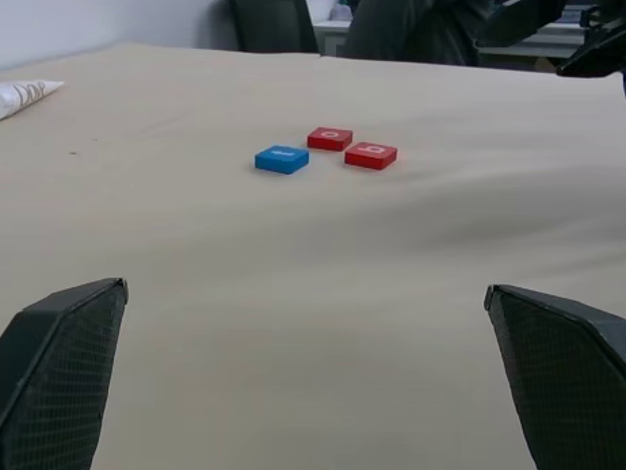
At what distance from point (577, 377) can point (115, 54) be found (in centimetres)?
96.6

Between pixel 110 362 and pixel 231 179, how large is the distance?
12.55 inches

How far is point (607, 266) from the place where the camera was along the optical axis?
295mm

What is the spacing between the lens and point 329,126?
1.716ft

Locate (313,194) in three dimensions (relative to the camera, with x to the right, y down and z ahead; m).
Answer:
(0.000, -0.028, 0.376)

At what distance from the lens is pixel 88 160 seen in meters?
0.437

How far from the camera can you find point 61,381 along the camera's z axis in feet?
0.218

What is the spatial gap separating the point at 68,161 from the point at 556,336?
433mm

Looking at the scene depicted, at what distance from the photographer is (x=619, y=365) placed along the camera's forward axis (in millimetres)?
69

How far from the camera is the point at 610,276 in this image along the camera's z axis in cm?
28.5

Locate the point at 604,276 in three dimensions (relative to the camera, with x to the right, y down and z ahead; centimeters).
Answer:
(15.1, 2.2, 28.5)

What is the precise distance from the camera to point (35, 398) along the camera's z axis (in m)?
0.059

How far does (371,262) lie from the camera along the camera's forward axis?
0.943 ft

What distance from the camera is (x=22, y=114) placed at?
22.00 inches

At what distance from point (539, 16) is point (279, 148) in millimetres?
199

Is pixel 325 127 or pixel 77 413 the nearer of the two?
pixel 77 413

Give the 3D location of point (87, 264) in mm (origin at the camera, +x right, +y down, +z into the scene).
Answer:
(-124, 17, 282)

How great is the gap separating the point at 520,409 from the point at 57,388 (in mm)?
73

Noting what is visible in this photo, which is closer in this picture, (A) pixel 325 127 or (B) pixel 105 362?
(B) pixel 105 362

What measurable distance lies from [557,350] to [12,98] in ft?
1.986
